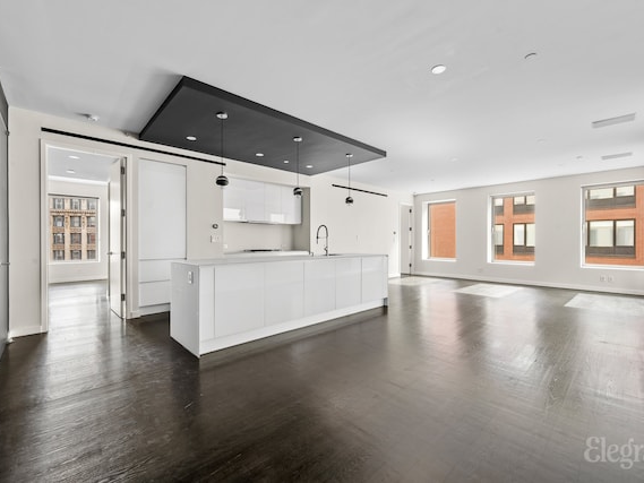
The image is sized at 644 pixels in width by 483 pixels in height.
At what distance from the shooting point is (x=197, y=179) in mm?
5635

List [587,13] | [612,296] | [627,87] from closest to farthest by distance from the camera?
1. [587,13]
2. [627,87]
3. [612,296]

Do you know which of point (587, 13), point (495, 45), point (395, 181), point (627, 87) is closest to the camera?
point (587, 13)

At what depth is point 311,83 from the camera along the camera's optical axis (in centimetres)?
328

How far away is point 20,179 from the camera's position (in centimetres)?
408

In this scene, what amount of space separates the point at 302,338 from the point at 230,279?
3.71 feet

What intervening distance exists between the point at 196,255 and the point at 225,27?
398 cm

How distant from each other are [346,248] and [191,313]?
561 cm

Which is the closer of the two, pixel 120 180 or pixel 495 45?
pixel 495 45

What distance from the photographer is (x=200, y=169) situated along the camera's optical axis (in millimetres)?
5667

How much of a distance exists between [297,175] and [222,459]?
6.09 meters

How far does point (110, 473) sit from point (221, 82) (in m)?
3.27

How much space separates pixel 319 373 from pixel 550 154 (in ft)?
19.4

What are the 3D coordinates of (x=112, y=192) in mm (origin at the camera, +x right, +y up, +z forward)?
(-3517, 823, 5424)

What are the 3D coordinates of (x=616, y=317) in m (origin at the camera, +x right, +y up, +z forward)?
(4.54, -1.17, 4.59)

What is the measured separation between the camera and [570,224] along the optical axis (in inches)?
289

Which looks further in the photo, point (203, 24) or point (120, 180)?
point (120, 180)

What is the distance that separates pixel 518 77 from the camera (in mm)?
3020

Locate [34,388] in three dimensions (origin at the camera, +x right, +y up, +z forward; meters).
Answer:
(-2.33, -1.20, 2.65)

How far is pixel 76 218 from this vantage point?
9414mm

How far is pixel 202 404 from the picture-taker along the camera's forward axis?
90.6 inches

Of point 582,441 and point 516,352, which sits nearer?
point 582,441

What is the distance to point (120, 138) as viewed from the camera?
482cm
